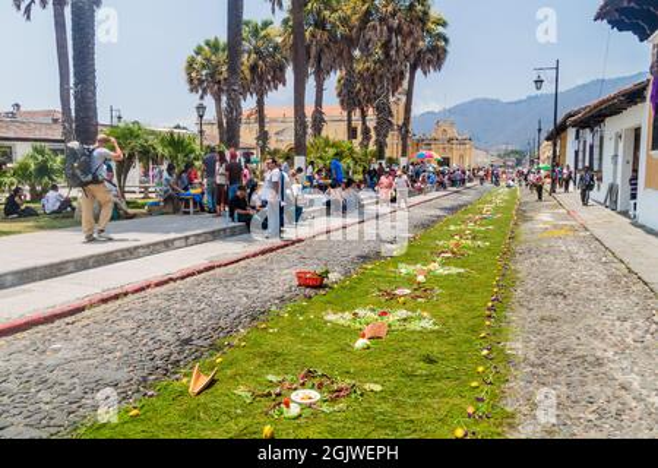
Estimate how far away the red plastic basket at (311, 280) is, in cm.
778.5
